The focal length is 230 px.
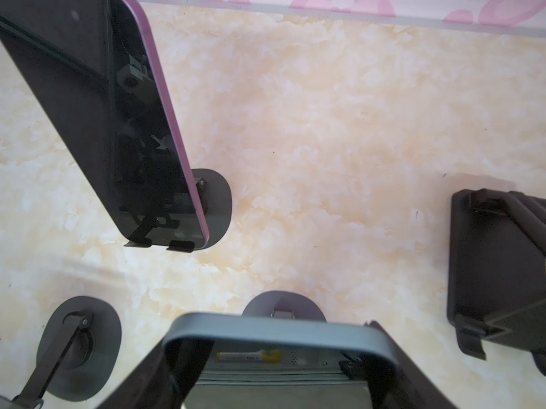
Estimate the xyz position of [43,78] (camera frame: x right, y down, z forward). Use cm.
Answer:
(-11.1, -5.7, 11.2)

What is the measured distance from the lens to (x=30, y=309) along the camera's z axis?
23.2cm

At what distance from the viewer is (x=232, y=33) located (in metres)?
0.294

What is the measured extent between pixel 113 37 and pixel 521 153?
1.092 ft

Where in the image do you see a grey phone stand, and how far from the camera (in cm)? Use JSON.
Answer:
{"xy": [283, 306], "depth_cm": 20.7}

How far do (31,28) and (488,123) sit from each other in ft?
1.143

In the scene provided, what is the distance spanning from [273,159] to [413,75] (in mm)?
179

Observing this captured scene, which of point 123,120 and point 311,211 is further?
point 311,211

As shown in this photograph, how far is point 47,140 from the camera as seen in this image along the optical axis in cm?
28.2

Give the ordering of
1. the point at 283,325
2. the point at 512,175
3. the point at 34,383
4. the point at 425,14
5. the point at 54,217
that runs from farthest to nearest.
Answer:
1. the point at 425,14
2. the point at 54,217
3. the point at 512,175
4. the point at 34,383
5. the point at 283,325

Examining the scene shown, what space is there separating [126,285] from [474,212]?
0.336m

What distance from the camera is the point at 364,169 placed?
9.18 inches

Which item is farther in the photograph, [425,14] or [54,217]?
[425,14]

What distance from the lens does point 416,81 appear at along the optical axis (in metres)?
0.251

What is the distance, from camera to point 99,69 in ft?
0.345

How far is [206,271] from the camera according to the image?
0.224 metres

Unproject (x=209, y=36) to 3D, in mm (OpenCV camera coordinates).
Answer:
(-82, -203, 296)

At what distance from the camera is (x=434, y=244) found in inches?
8.24
